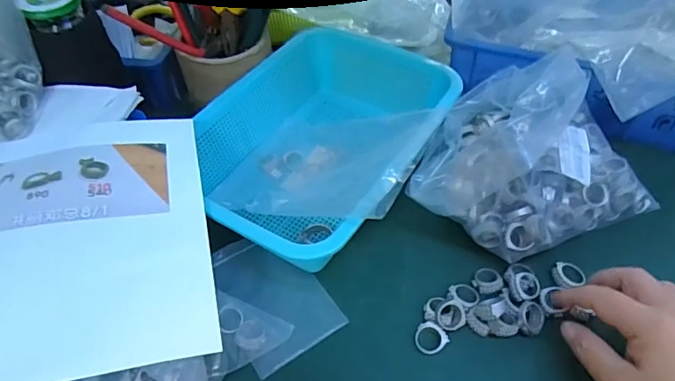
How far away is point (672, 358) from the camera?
0.29m

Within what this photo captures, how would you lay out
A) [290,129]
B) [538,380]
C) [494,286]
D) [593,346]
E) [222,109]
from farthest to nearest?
[290,129], [222,109], [494,286], [538,380], [593,346]

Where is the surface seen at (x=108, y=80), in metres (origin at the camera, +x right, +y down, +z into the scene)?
(-0.222, -0.106, 0.475)

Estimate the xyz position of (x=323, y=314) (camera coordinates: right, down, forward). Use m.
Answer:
(-0.011, 0.100, 0.397)

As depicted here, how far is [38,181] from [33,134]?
6.7 centimetres

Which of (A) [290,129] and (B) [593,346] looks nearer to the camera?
(B) [593,346]

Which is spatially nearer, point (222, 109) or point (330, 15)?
point (222, 109)

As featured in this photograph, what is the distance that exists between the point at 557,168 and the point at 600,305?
124 mm

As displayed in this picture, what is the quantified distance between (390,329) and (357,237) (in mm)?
90

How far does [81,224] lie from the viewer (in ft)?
1.12

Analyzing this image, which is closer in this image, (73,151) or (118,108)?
(73,151)

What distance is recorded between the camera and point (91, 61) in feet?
1.50

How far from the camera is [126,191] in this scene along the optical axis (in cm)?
36.5

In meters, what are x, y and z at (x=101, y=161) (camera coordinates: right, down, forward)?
(-0.182, -0.022, 0.379)

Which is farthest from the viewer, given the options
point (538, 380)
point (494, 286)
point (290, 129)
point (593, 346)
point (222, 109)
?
point (290, 129)

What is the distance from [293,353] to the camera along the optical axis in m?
0.38

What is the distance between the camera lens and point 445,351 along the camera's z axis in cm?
37.0

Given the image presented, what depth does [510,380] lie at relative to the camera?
35.7 cm

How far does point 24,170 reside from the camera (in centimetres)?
36.4

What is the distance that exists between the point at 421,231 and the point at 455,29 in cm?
21.6

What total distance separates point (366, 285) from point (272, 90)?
226mm

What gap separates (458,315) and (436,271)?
43 mm

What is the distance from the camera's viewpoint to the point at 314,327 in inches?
15.36
